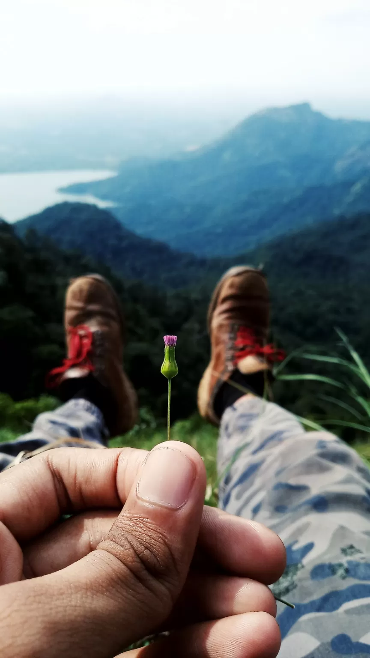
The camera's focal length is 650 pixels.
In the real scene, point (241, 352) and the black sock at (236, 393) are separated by 9.2 cm, point to point.
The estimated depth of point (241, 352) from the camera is 101.2 cm.
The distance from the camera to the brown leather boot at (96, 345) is 101.7 cm.
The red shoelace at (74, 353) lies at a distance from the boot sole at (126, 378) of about 8.8 cm.
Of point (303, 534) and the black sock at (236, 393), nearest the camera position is point (303, 534).
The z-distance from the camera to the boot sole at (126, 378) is 102.4 cm.
